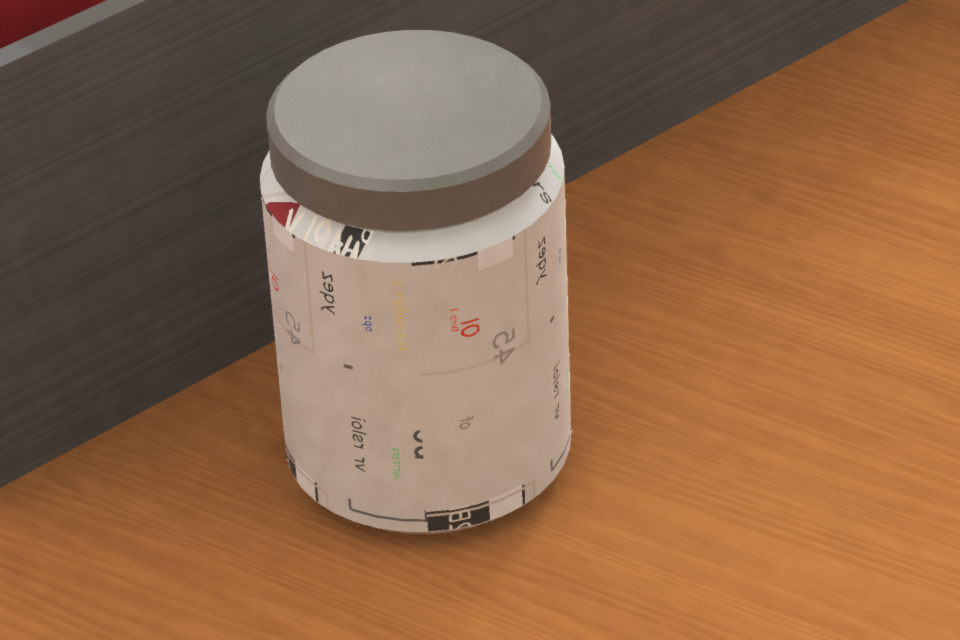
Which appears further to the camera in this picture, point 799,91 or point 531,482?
point 799,91

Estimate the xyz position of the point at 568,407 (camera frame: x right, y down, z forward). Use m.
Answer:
(0.022, 0.022, 0.822)

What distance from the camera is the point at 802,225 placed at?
0.91 meters

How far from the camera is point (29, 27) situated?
32.56 inches

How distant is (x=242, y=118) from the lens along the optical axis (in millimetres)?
834

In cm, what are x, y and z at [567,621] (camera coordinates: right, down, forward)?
(2.1, 7.3, 78.9)

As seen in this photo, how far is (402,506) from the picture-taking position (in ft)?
2.63

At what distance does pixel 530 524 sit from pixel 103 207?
13.3 centimetres

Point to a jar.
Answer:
(418, 280)

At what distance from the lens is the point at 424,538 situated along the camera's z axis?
815 mm

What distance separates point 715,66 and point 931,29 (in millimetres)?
78

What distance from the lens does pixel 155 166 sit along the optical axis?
821 millimetres

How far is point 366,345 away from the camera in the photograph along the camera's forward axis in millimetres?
774

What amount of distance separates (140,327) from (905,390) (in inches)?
7.85

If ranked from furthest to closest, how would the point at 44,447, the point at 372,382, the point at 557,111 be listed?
the point at 557,111 > the point at 44,447 > the point at 372,382

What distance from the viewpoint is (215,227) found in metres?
0.84

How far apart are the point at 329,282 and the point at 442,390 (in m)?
0.04

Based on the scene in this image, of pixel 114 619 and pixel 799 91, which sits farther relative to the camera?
pixel 799 91
